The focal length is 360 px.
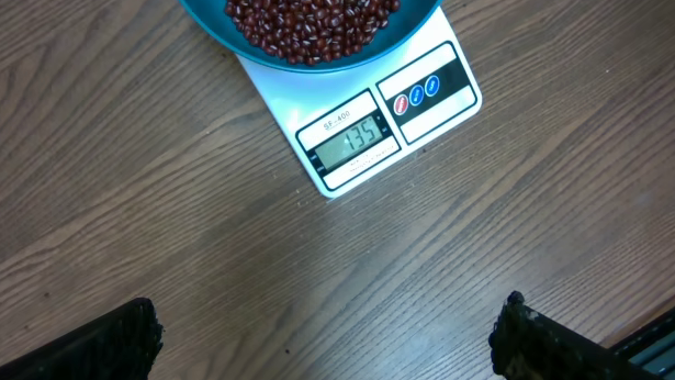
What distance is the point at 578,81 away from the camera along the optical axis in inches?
12.27

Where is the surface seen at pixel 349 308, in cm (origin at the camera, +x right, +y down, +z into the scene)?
(1.1, 10.5, 31.7)

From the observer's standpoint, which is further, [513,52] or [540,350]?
[513,52]

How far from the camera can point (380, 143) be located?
28.8cm

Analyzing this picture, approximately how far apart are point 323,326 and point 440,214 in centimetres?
14.4

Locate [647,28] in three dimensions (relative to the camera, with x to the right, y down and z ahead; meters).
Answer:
(0.269, -0.141, 0.312)

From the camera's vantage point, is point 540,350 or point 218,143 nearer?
point 540,350

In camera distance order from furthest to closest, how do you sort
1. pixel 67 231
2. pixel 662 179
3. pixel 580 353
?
pixel 662 179
pixel 67 231
pixel 580 353

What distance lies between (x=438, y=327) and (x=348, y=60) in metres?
0.244

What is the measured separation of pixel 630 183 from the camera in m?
0.325

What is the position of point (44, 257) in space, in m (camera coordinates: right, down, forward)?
(-0.245, 0.056, 0.292)

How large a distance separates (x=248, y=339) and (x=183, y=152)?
0.564 ft

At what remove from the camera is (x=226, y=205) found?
0.299 m

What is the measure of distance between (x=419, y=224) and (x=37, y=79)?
33.4 centimetres

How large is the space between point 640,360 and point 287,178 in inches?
14.61

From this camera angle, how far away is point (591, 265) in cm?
33.0

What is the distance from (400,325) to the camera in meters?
0.322

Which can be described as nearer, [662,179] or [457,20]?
[457,20]

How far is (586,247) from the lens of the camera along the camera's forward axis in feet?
1.076

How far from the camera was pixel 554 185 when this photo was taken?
1.048 ft

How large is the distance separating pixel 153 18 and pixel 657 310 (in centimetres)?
52.1

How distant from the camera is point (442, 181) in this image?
12.26 inches

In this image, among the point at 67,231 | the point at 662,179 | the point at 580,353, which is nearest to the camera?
the point at 580,353
